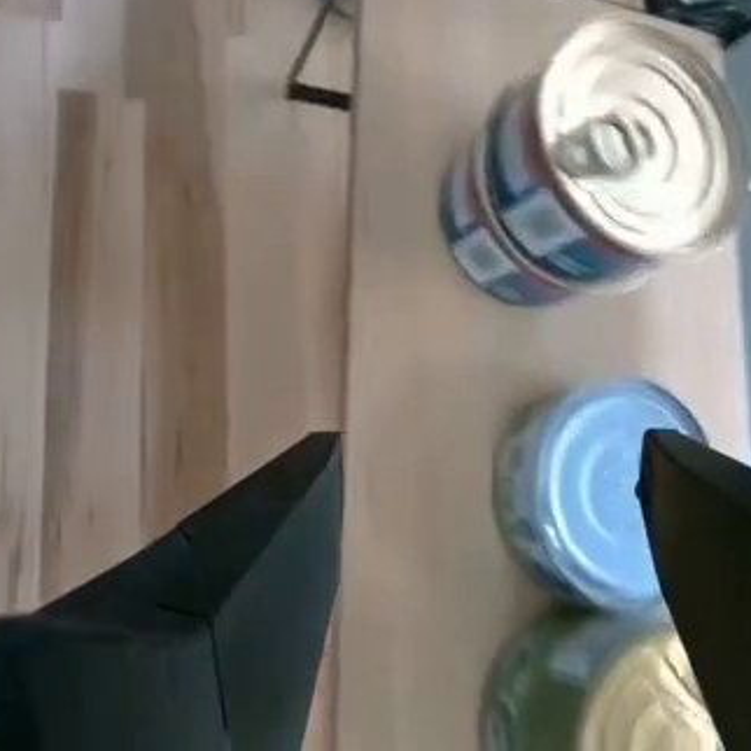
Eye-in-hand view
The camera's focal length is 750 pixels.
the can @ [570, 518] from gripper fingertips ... 0.178 metres.
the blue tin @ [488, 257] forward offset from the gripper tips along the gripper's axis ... 0.183 metres.
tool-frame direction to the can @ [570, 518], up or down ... Down.
